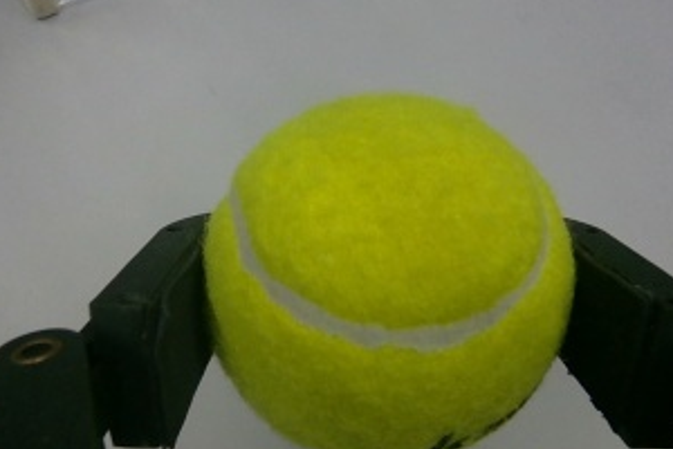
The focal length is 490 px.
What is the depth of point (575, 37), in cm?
24.6
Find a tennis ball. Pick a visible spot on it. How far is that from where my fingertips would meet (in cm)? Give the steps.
Where the fingertips would meet: at (374, 245), depth: about 11.2 cm
Tennis ball: at (391, 266), depth: about 6.9 cm
Forward = object depth - fingertip depth = 6.9 - 11.2 = -4.3 cm
Right of the fingertips: about -0.1 cm
Down from the fingertips: about 0.0 cm
Total distance = sqrt(forward^2 + right^2 + down^2) = sqrt((-4.3)^2 + (-0.1)^2 + 0.0^2) = 4.3 cm
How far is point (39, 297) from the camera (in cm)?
17.6
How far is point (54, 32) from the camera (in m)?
0.223
